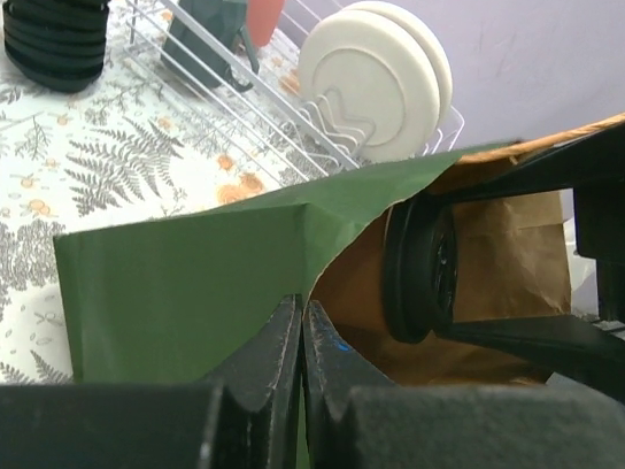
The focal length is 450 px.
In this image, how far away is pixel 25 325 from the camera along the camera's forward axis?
32.6 centimetres

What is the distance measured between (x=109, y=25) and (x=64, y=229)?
316 millimetres

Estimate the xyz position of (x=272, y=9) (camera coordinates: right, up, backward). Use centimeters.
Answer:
(-5.5, 31.1, -63.3)

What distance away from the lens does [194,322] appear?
0.593ft

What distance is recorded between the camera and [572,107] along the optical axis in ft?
2.223

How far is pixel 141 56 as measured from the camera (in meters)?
0.564

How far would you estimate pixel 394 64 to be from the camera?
519 mm

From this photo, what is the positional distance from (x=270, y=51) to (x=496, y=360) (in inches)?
24.74

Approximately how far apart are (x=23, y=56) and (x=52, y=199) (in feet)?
0.488

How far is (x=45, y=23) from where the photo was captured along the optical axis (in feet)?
1.348

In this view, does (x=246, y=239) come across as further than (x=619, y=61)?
No

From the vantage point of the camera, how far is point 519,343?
0.208 metres

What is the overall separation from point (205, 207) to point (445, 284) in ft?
1.011

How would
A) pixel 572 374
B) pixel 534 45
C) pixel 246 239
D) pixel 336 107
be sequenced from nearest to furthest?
pixel 246 239, pixel 572 374, pixel 336 107, pixel 534 45

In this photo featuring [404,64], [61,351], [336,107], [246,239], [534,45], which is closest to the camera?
[246,239]

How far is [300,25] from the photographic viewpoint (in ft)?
2.694

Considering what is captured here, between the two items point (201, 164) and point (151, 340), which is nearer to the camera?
point (151, 340)

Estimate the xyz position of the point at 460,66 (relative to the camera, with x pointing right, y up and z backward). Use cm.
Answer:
(23.5, 26.7, -72.8)

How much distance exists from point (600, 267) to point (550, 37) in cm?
55.2

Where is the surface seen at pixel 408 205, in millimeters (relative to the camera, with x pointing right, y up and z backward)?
(47, 14, -224)

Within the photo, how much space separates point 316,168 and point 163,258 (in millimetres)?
446

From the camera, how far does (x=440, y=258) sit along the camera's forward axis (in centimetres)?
23.6

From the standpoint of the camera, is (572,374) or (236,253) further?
(572,374)
